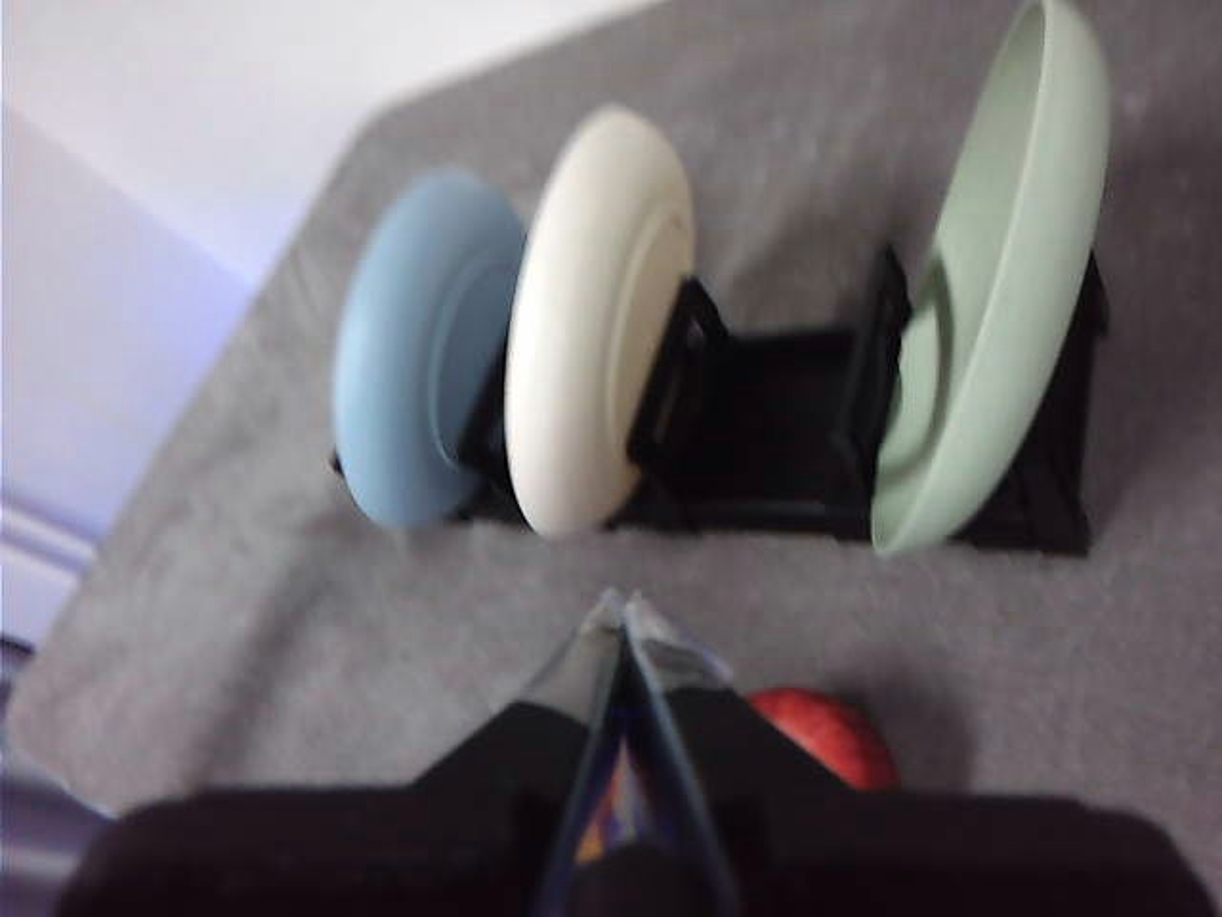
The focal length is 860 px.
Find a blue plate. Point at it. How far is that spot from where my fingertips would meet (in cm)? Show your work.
Where the fingertips would meet: pixel (625, 622), depth ≈ 13.4 cm
Blue plate: pixel (430, 295), depth ≈ 42.7 cm
Ahead = object depth - fingertip depth = 42.7 - 13.4 = 29.3 cm
Right of the fingertips ≈ -9.7 cm
Down from the fingertips ≈ -10.6 cm
Straight-line distance = √(ahead² + right² + down²) = √(29.3² + (-9.7)² + (-10.6)²) = 32.6 cm
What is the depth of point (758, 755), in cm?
8.6
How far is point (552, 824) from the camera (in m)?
0.073
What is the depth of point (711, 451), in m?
0.461
